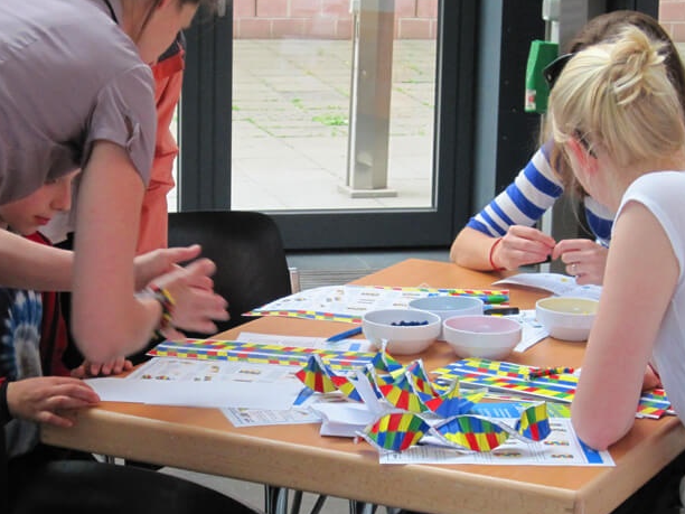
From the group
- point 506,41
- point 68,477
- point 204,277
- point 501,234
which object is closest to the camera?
point 68,477

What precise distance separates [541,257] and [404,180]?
3.36 metres

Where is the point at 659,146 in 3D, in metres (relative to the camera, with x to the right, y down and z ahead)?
(0.47, -0.16, 1.90)

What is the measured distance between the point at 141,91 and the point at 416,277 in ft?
3.94

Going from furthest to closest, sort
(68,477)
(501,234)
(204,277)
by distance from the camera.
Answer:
(501,234)
(204,277)
(68,477)

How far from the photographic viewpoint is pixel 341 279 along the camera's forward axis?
541 centimetres

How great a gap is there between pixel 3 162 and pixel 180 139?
394 centimetres

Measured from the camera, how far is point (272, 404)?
1.84 m

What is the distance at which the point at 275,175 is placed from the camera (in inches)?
231

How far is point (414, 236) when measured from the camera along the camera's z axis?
5983mm

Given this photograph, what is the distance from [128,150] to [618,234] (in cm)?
64

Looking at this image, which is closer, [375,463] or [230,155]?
[375,463]

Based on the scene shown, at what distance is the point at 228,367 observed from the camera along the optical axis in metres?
2.05

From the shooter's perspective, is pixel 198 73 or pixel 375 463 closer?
pixel 375 463

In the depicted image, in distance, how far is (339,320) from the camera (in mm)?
2383

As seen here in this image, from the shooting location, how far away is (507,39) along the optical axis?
18.2 feet

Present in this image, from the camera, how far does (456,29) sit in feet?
19.1

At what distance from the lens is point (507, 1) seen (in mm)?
5524

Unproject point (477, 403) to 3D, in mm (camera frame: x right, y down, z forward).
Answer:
(187, 204, 1804)

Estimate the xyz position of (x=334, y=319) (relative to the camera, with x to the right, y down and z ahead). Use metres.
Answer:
(-0.02, 0.11, 2.39)

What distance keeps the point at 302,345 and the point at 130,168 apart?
643mm

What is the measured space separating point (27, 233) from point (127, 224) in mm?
664

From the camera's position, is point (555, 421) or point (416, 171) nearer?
point (555, 421)
